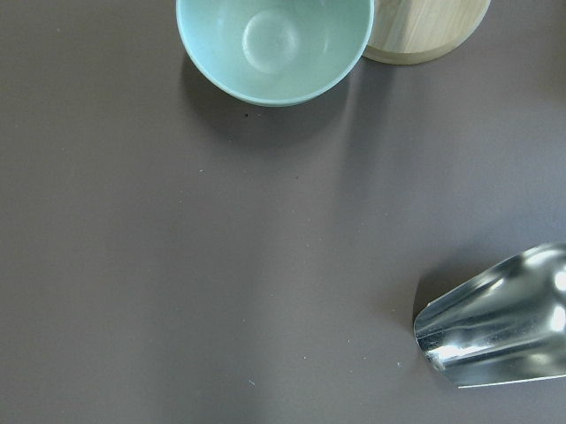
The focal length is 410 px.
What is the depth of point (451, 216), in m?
0.34
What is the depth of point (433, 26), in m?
0.34
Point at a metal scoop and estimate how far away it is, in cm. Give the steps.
Pixel: (495, 326)
Opposite edges: (487, 268), (501, 384)
Apparent size = sqrt((501 - 487)^2 + (384 - 268)^2) = 117 px
Actual size: about 9.3 cm
Distance from the camera = focal length * actual size / apparent size = 410 * 9.3 / 117 = 32.6 cm
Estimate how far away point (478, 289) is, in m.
0.32
